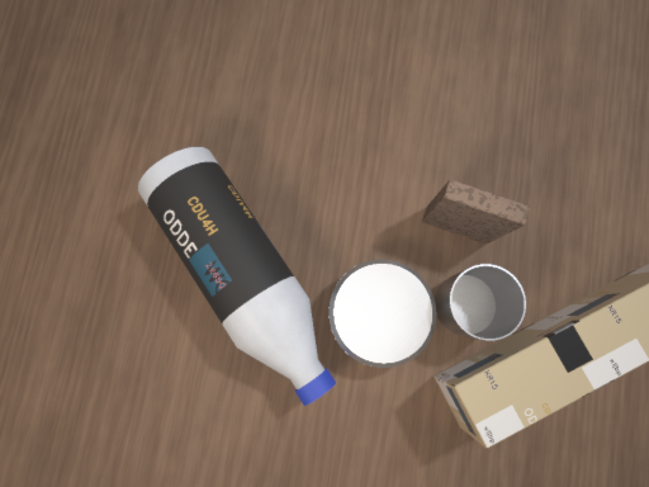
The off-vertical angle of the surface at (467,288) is 90°.
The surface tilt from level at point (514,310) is 89°.
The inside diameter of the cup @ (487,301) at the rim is 5.3 cm.
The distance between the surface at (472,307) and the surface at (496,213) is 10.1 cm.
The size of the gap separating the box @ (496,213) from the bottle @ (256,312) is 11.9 cm.
